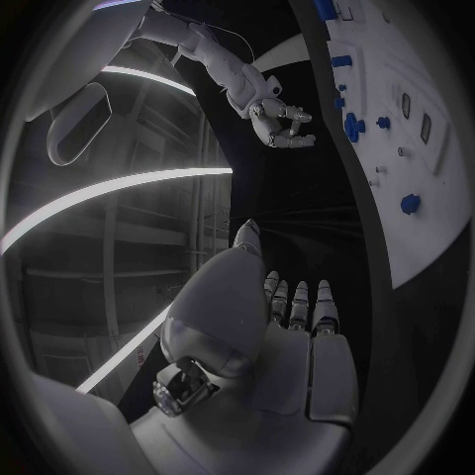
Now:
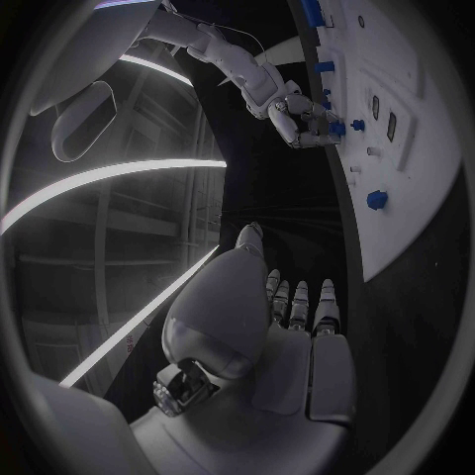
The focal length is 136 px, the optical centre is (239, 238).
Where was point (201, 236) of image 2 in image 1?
[209, 243]
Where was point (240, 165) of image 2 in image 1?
[248, 170]
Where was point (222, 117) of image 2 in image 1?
[226, 123]
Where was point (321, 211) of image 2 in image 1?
[332, 212]
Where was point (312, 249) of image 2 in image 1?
[325, 252]
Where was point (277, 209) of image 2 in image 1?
[287, 213]
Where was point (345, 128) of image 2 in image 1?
[365, 125]
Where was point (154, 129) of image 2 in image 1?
[159, 139]
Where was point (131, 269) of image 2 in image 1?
[140, 280]
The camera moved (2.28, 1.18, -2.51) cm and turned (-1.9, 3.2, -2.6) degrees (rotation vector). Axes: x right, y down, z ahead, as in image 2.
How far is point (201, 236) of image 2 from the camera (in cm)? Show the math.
Same point in image 1: (209, 243)
Lens distortion: small
Without the rotation = (209, 243) rotated by (1.9, -3.2, 2.6) degrees = (201, 237)
Parallax in y = 237 - 236 = 1 px, too small to triangulate
Estimated depth ≈ 246.3 cm
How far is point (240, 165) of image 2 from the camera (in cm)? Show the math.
Same point in image 1: (248, 170)
Lens distortion: too large to triangulate
Estimated depth ≈ 160.1 cm
